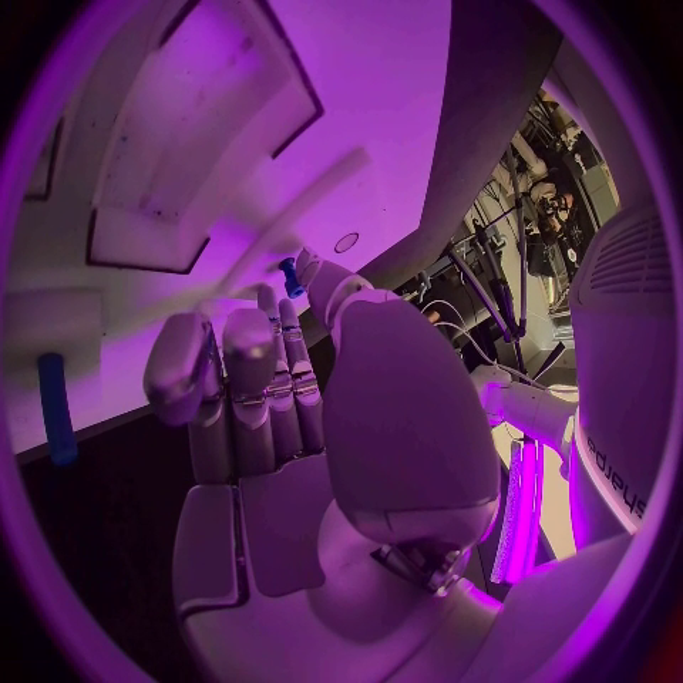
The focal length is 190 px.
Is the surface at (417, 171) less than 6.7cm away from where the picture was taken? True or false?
false

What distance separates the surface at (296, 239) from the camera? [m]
approx. 0.109m

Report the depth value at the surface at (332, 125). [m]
approx. 0.058m

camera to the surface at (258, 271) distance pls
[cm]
approx. 11.7cm

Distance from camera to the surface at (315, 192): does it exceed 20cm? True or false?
false

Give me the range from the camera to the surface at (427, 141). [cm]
approx. 8.5cm

